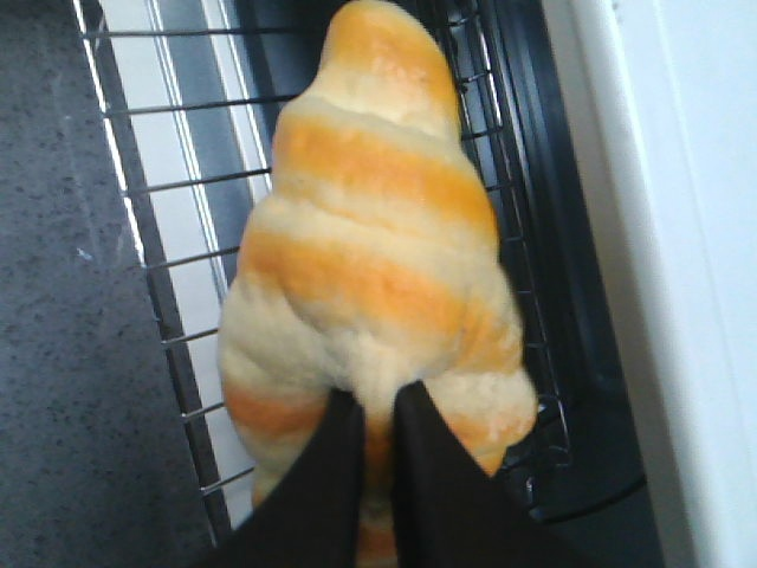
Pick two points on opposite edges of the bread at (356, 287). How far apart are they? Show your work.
Real size ≈ 6.4 cm
Edges: (222, 321), (499, 253)
Size in pixels = √((499 - 222)² + (321 - 253)²) = 285 px
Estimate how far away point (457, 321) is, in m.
0.116
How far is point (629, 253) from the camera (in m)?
0.104
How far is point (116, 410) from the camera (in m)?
0.232
